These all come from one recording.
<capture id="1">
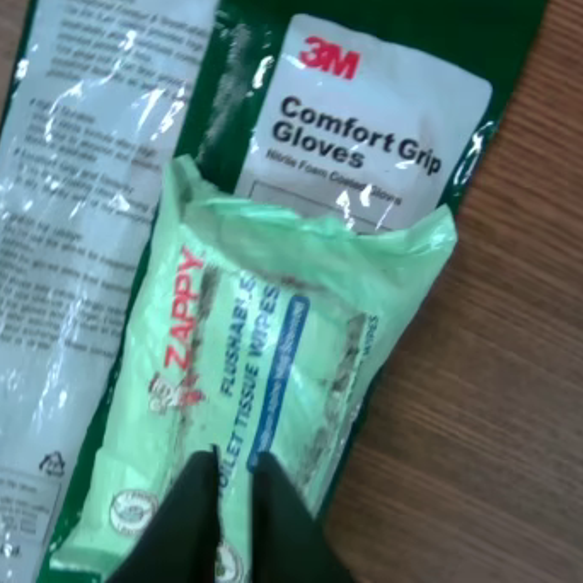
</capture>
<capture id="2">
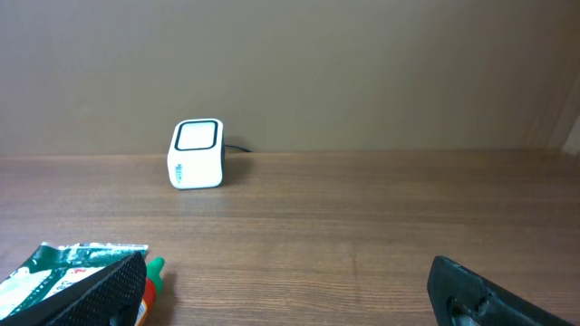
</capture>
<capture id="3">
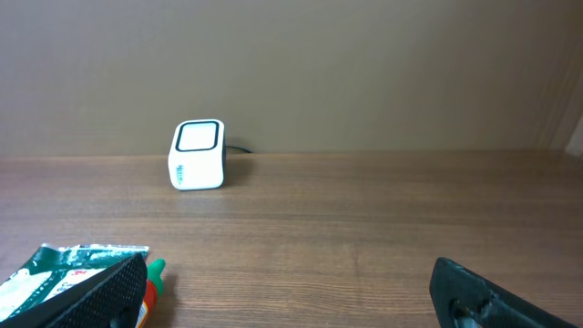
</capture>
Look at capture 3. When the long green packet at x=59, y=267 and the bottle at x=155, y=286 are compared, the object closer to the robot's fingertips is the bottle.
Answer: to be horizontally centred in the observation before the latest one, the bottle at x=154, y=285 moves right.
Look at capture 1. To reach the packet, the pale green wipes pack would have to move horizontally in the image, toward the left.
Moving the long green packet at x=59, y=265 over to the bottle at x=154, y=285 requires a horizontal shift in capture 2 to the right.
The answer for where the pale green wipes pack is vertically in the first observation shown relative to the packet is down.
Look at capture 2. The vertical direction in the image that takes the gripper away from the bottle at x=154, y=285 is up.
